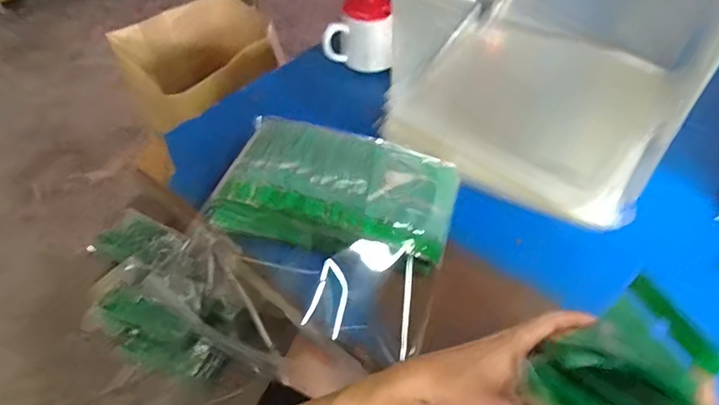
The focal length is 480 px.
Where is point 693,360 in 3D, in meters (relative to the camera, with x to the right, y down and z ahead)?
(0.253, 0.120, 0.333)

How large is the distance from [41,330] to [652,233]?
1608 mm

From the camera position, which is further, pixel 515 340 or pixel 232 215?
pixel 232 215

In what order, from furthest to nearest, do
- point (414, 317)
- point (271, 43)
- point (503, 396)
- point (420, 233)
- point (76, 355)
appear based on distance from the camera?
point (76, 355) → point (271, 43) → point (420, 233) → point (414, 317) → point (503, 396)

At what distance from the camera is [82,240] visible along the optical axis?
5.246 ft

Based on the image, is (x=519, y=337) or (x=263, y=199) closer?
(x=519, y=337)

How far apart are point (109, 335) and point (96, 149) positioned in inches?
27.93

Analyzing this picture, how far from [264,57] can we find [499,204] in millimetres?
589

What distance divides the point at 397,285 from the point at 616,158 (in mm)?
361

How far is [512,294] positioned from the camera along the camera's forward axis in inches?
20.04

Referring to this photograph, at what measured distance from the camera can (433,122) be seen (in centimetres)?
69.9

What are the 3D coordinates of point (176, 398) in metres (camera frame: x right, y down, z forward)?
(-0.454, 0.496, 1.233)

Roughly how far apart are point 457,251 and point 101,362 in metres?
1.230

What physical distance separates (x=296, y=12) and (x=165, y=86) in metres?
1.503

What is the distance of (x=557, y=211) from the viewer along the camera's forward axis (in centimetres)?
58.4

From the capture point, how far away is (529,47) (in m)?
0.808

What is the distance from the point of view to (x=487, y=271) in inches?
20.67

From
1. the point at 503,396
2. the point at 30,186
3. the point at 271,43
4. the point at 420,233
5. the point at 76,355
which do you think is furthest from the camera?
the point at 30,186

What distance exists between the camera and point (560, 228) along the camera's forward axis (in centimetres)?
56.2

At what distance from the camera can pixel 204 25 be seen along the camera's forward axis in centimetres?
106.9

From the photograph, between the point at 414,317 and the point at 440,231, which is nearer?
the point at 414,317

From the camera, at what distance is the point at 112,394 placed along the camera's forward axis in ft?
4.128

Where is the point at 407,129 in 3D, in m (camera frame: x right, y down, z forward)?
(0.071, -0.102, 0.680)
